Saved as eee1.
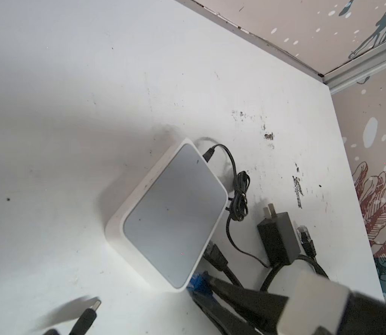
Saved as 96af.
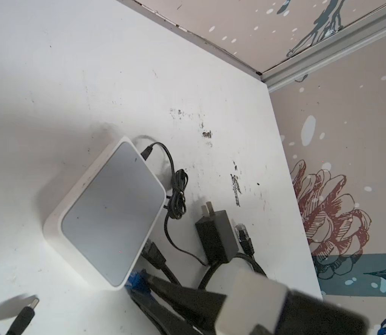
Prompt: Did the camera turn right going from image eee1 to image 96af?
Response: yes

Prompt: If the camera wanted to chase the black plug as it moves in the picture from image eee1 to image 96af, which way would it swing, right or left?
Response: left

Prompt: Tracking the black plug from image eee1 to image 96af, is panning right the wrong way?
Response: yes

